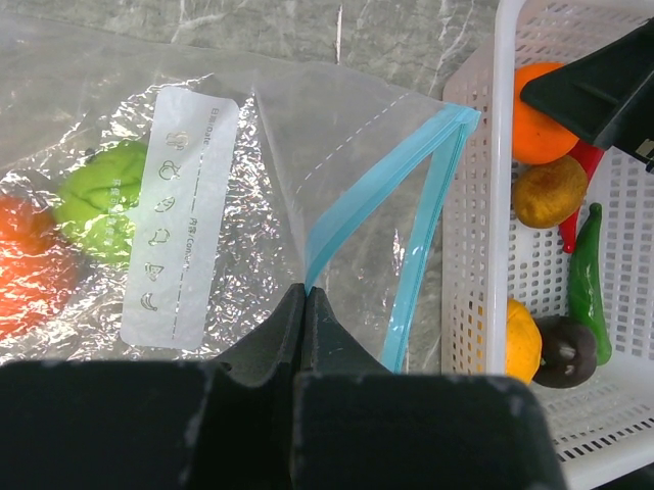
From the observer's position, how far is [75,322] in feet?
0.83

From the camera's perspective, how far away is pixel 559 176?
1.060ft

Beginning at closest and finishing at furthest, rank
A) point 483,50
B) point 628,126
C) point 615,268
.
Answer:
point 628,126 < point 483,50 < point 615,268

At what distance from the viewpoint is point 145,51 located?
0.25m

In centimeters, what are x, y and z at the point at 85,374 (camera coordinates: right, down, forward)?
(-2.0, 1.1, 3.3)

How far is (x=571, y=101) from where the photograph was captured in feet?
0.81

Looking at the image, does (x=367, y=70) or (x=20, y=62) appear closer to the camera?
(x=20, y=62)

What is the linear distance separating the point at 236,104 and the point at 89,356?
19.7 cm

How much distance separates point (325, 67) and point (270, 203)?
10.8cm

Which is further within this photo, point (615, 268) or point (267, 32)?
point (615, 268)

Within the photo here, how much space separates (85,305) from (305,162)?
7.22 inches

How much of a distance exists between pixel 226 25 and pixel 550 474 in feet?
0.98

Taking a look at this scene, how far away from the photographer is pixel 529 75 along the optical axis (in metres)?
0.28

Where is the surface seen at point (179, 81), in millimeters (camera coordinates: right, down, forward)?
(-95, -108, 258)

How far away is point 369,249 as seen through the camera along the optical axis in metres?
0.32

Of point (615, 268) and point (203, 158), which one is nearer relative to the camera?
point (203, 158)

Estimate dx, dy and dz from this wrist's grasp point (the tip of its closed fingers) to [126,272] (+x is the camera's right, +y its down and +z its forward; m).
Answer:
(-0.125, -0.002, 0.112)

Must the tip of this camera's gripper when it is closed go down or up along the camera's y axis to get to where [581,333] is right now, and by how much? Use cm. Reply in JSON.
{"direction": "down", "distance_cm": 5.7}

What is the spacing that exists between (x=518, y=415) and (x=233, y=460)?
0.03 metres

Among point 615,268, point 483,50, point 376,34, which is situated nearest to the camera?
point 483,50

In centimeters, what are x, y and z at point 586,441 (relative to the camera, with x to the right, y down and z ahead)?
(21.8, 16.2, 33.0)

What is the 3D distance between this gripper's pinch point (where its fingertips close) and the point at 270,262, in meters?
0.16

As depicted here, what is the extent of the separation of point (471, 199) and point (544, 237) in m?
0.16

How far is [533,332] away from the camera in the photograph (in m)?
0.32

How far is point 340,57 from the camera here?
29.6 centimetres

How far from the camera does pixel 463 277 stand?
0.30 m

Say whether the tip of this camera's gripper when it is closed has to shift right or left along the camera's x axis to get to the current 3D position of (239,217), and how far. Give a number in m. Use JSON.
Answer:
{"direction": "left", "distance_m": 0.056}
